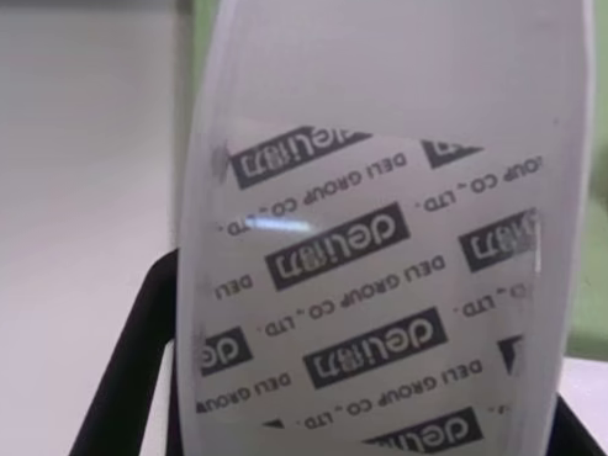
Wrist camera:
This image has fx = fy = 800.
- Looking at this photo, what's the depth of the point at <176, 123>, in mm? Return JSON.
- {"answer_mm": 318}
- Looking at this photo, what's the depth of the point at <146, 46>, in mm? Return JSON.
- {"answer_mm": 319}
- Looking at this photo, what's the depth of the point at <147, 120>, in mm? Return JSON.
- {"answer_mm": 317}
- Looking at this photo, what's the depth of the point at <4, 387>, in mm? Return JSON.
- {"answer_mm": 302}
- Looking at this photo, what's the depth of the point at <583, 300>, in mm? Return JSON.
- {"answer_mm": 326}
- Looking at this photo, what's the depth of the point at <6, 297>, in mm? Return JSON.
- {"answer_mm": 305}
